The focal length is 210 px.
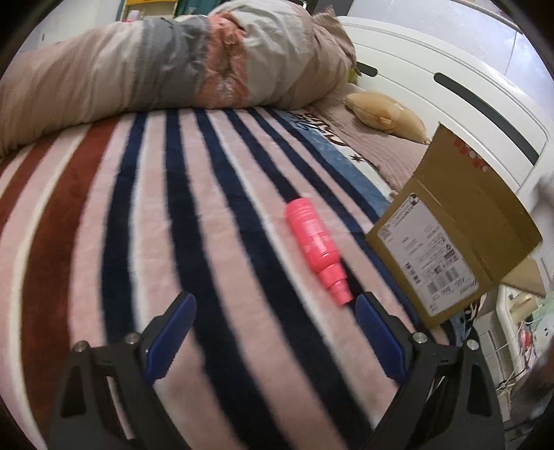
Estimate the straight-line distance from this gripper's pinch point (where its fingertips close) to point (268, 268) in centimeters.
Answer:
6.3

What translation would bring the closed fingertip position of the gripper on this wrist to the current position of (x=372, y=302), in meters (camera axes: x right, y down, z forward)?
(0.052, 0.002, -0.028)

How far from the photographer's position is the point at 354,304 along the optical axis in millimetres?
193

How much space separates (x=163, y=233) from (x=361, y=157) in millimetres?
453

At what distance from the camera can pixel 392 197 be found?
0.37 m

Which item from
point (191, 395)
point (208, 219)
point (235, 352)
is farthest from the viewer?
point (208, 219)

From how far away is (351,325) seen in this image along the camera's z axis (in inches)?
6.93

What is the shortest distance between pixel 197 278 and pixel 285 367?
0.10 meters

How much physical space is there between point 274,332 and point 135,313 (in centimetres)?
10.9

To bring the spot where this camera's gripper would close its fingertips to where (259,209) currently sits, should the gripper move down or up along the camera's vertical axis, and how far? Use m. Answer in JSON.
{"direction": "up", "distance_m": 0.063}

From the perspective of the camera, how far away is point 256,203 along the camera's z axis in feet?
0.81

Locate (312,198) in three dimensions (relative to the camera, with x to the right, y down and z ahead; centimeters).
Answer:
(4.9, -5.0, 28.7)

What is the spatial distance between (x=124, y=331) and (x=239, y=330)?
0.09 m

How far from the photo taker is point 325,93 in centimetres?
53.7

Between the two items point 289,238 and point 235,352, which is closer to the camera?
point 235,352

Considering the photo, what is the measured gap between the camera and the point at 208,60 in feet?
1.06

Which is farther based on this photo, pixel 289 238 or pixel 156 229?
pixel 289 238

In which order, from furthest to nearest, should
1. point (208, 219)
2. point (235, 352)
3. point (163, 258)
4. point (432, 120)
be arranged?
1. point (432, 120)
2. point (208, 219)
3. point (163, 258)
4. point (235, 352)

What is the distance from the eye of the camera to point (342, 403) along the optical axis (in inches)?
4.86

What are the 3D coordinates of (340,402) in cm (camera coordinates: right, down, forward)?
(5.1, 13.4, 12.4)

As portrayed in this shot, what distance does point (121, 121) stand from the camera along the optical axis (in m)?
0.30

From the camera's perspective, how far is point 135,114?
33.3 centimetres

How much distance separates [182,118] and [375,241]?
0.42m

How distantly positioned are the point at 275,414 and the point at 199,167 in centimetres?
28.8

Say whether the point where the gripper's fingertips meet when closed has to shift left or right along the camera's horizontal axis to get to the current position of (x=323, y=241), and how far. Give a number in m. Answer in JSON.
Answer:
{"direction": "right", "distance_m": 0.046}

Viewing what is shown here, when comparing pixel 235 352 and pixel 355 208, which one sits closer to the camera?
pixel 235 352

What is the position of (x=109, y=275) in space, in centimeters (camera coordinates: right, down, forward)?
(-13.9, 3.4, 13.5)
